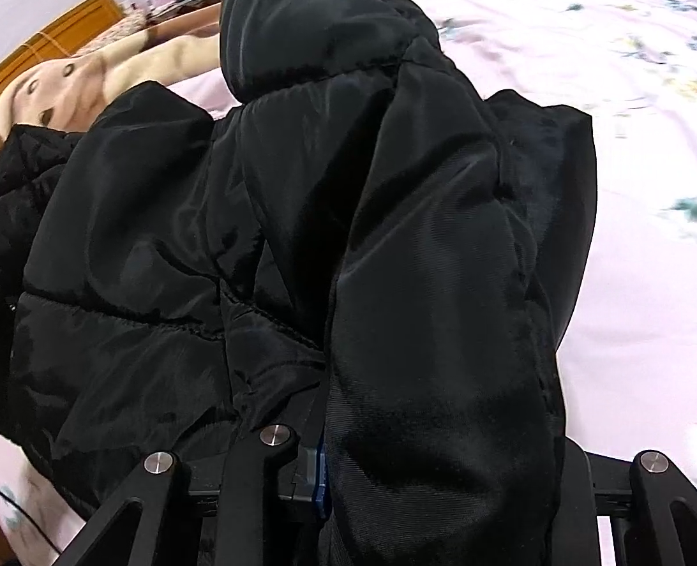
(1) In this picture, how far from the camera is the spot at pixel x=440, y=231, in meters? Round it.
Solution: About 0.08 meters.
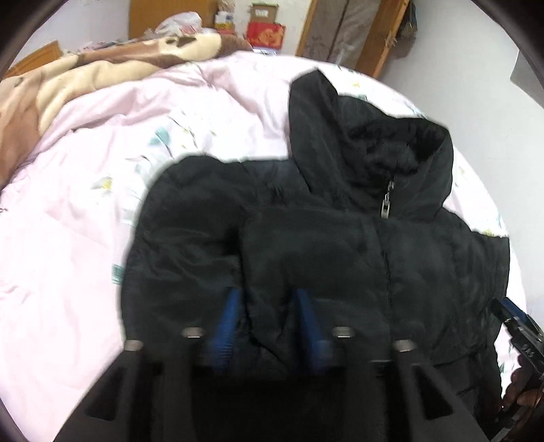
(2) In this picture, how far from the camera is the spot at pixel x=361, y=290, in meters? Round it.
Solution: About 0.13 meters.
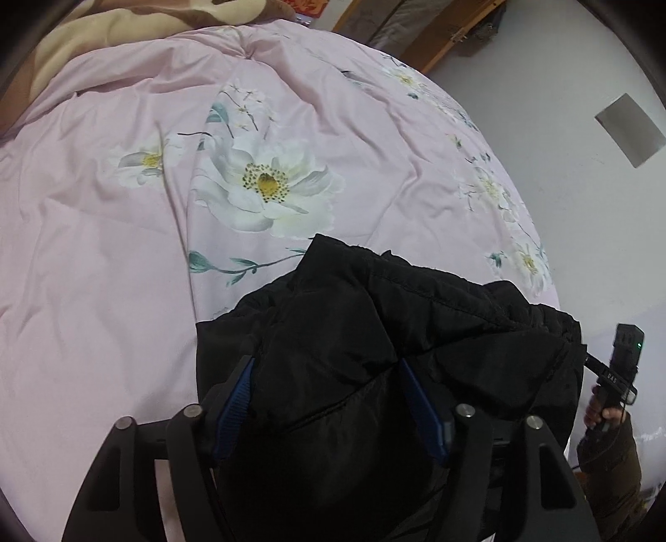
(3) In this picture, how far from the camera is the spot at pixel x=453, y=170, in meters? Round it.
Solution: About 0.45 meters.
